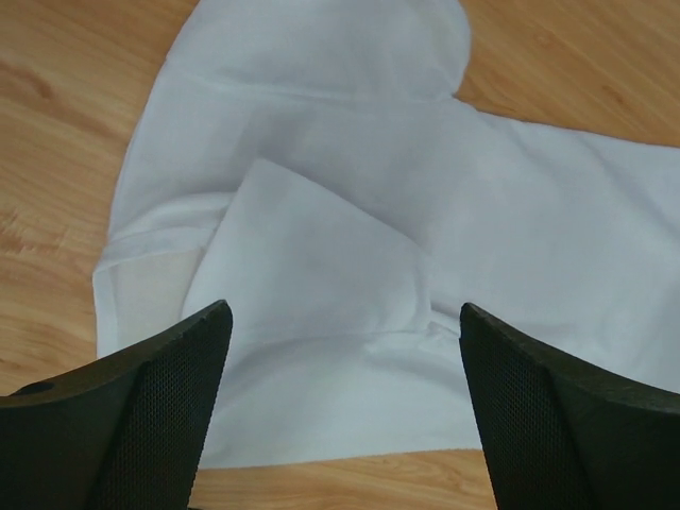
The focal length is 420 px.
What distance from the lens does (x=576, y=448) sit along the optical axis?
0.074 metres

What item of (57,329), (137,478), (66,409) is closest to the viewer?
(66,409)

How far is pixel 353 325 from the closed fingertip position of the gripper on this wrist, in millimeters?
176

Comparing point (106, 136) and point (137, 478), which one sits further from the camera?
point (106, 136)

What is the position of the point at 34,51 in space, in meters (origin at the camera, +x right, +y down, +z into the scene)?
(-0.175, -0.115, 0.229)

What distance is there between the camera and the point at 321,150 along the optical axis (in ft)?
0.927

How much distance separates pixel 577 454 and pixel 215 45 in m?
0.271

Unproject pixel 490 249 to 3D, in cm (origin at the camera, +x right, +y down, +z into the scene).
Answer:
(11.6, -0.7, 33.6)

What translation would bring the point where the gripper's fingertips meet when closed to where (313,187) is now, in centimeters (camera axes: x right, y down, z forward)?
(-2.2, -6.9, 13.8)

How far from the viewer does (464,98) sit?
299 millimetres

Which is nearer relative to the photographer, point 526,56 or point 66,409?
point 66,409

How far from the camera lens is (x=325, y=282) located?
1.007ft

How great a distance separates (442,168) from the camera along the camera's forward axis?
30.8 cm

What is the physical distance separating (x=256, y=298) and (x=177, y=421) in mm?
195

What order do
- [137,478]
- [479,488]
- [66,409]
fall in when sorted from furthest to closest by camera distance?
[479,488] → [137,478] → [66,409]

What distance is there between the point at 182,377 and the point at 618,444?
94mm

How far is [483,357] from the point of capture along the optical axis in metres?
0.123

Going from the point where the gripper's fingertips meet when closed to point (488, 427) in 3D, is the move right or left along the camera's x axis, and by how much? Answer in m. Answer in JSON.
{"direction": "right", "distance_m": 0.042}

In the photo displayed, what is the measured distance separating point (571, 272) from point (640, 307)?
0.098 meters

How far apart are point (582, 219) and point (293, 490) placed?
0.337 m

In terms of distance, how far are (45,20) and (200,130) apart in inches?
3.77

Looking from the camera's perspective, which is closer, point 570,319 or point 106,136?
point 106,136

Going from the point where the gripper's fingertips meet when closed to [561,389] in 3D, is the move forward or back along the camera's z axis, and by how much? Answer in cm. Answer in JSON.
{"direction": "back", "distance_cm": 7.0}

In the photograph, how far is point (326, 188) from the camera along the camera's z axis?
29.0 cm

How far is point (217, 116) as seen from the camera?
0.261 metres

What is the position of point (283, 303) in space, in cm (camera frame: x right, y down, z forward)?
(-4.7, 3.3, 30.3)

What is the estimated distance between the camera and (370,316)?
0.324 meters
